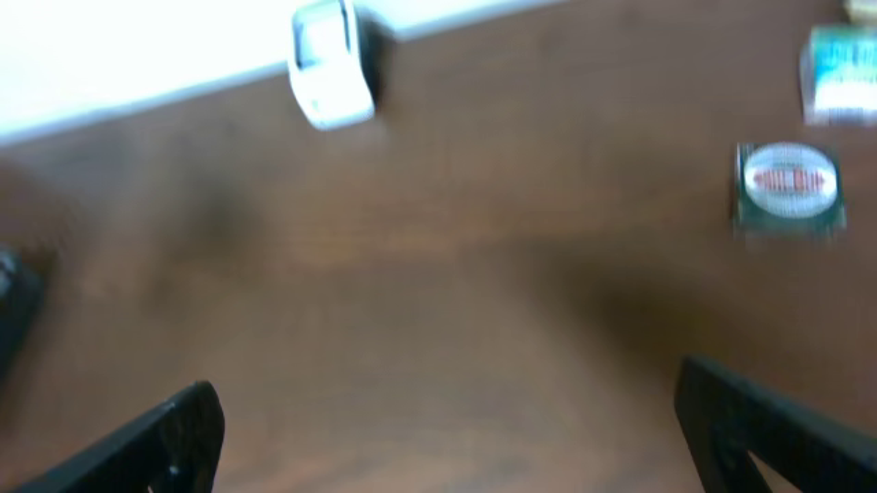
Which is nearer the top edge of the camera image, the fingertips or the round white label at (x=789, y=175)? the round white label at (x=789, y=175)
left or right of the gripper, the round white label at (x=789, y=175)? right
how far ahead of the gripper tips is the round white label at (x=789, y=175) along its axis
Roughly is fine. roughly 25 cm
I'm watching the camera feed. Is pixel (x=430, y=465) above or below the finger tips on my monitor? below
